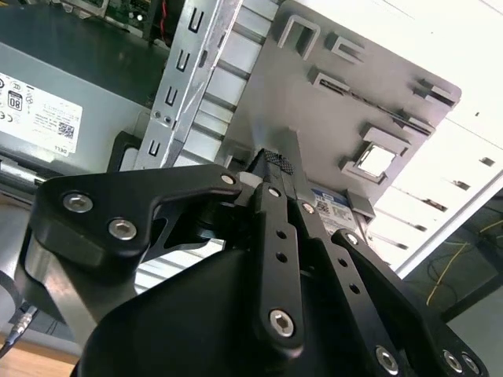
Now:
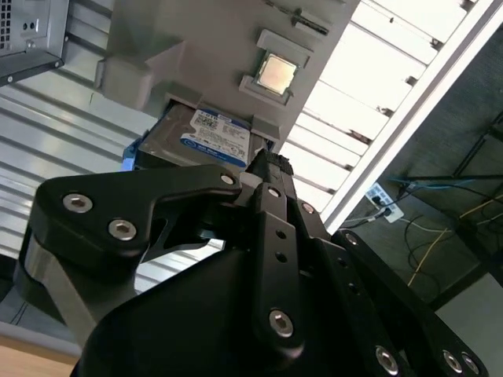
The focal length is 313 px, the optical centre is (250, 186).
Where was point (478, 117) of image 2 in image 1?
hidden
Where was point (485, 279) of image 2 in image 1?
[500, 289]
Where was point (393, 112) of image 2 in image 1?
[468, 186]
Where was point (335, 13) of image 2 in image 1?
[432, 113]
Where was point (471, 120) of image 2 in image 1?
hidden
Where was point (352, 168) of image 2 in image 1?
[425, 229]
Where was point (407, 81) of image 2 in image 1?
[483, 161]
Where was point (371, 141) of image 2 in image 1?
[445, 208]
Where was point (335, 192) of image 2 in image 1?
[406, 247]
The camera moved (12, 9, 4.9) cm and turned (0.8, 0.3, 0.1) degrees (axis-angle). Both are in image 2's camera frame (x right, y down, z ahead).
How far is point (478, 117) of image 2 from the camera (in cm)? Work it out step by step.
In image 1: hidden, so can't triangulate
Estimated depth ≈ 119.4 cm
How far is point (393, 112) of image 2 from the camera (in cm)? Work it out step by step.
In image 1: (468, 186)
Lens distortion: small
With the camera's turn undone = (468, 186) rotated by (-0.8, -0.3, -0.1) degrees = (466, 190)
Parallax in y = 190 − 112 = 78 px
Pixels from centre = 190 − 186 = 4 px
Depth = (focal length × move down − pixels from centre × move ahead) ÷ parallax = (313 × 9 − 4 × 4.9) ÷ 78 = (2817 − 19.6) ÷ 78 = 2797.4 ÷ 78 = 35.9 cm
